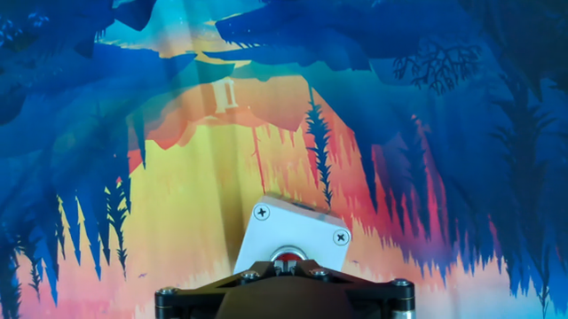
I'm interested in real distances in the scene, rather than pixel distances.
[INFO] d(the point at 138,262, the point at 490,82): 0.36 m
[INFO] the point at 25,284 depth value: 0.37 m
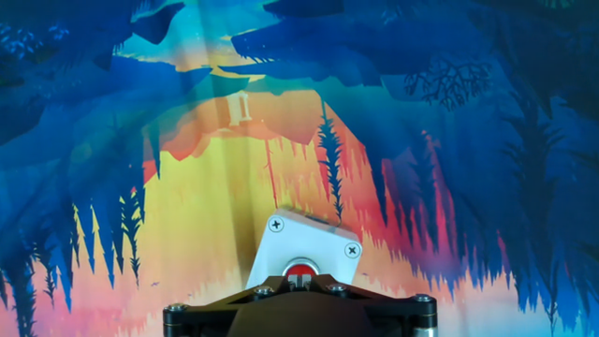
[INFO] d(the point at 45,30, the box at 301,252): 0.32 m
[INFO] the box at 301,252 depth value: 0.31 m
